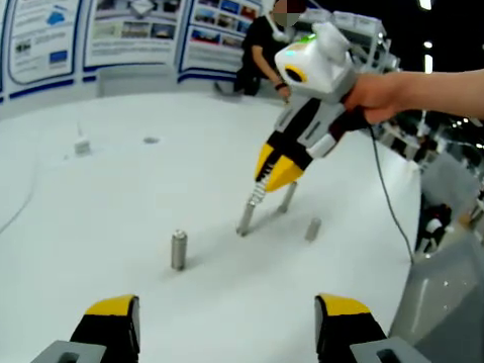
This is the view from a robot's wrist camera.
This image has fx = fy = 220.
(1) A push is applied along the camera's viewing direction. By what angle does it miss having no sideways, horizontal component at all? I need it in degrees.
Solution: 59°
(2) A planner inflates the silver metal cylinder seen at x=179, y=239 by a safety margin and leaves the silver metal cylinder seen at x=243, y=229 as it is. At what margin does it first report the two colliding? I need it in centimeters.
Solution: 9.1 cm
